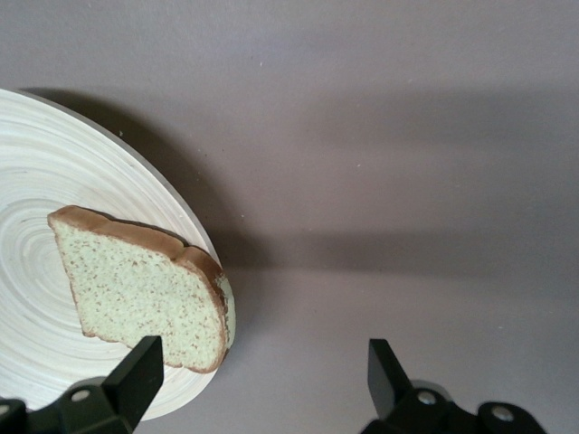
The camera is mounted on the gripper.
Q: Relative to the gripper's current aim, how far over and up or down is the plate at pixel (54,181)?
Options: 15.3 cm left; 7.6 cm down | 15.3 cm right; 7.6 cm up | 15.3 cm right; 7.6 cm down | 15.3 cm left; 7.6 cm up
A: 15.3 cm left; 7.6 cm up
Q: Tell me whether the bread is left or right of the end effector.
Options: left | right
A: left
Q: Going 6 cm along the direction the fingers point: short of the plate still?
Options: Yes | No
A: Yes
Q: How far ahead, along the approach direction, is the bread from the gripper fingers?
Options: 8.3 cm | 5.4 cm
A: 8.3 cm
